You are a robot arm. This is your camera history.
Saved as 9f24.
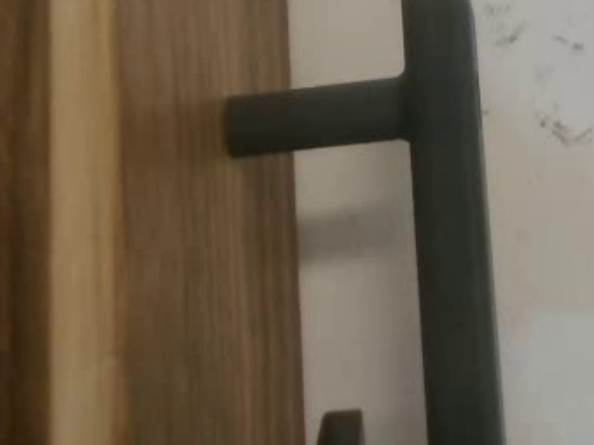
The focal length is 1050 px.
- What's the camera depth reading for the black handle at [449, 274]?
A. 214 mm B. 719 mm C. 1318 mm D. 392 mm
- A
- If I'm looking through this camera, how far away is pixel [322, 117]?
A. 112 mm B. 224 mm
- B
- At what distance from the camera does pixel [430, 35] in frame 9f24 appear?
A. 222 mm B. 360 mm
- A
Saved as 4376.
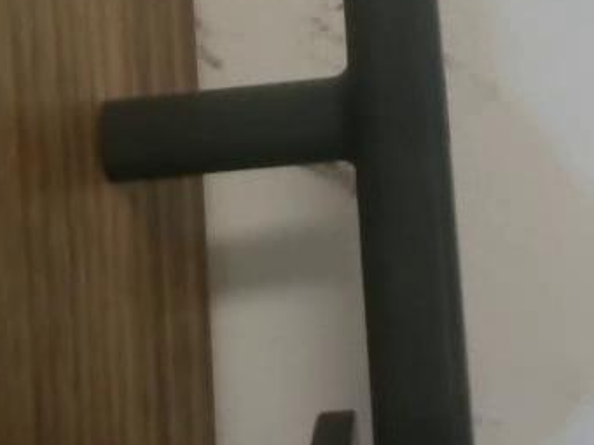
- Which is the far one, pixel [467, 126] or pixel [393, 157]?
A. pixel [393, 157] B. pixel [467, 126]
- B
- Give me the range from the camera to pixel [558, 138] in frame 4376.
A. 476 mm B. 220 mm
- B
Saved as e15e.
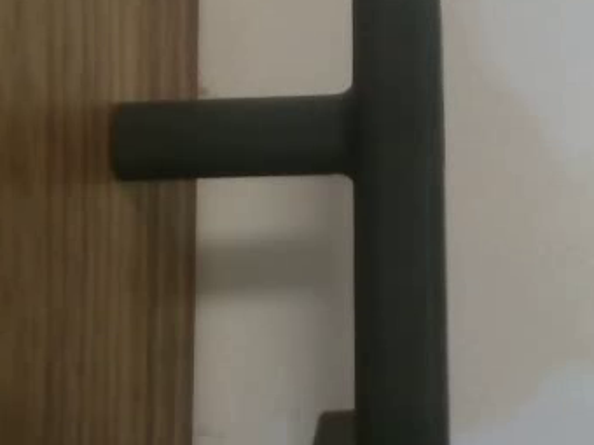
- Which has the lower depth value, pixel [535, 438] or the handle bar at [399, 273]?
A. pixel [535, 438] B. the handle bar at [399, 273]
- B
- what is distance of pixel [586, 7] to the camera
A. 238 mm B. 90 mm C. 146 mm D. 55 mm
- A
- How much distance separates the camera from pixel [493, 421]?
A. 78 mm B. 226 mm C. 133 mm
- B
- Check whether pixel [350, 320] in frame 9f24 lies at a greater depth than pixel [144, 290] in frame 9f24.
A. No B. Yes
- B
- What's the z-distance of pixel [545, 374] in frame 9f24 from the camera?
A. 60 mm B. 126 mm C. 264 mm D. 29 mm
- C
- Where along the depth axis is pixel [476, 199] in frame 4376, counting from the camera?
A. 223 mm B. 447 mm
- A
